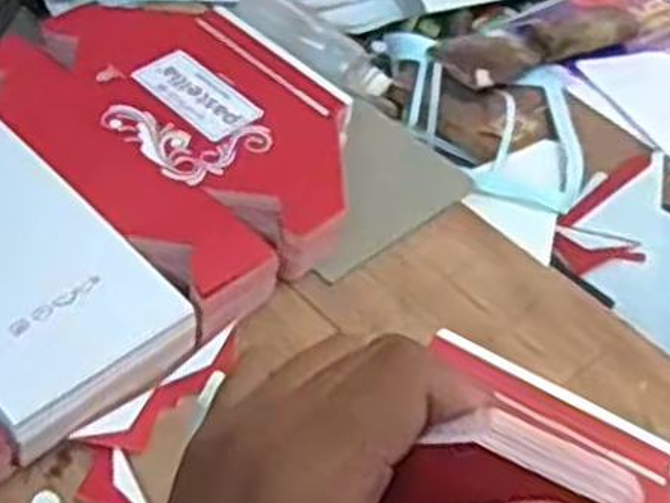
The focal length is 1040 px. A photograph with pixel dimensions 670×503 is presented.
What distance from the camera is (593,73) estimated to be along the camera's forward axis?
34.99 inches

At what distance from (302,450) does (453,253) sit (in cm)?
44.7

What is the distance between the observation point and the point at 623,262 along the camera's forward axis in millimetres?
735

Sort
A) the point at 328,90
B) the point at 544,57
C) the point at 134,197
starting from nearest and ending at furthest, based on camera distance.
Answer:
the point at 134,197, the point at 328,90, the point at 544,57

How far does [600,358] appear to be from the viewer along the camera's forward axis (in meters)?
0.659

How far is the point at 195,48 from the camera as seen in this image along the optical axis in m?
0.735

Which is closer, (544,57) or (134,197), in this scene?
(134,197)

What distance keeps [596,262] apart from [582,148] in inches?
4.26

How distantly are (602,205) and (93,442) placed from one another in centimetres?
38.4

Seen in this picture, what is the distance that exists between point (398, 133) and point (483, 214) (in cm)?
8.8

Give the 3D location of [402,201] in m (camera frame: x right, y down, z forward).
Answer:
(0.044, -0.035, 0.724)

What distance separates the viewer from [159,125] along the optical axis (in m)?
0.676

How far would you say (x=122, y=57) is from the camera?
2.346 ft

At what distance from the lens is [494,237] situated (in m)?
0.725

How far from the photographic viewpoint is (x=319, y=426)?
26.8cm

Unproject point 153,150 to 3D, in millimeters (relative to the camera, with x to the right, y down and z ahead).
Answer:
(-118, -65, 660)

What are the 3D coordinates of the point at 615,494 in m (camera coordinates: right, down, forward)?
(0.065, 0.057, 0.271)

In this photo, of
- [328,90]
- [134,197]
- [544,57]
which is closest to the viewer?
[134,197]

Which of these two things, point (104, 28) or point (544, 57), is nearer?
point (104, 28)

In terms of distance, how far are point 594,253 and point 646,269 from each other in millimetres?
33

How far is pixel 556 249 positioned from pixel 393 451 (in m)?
0.495

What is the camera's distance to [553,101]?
85.0 cm
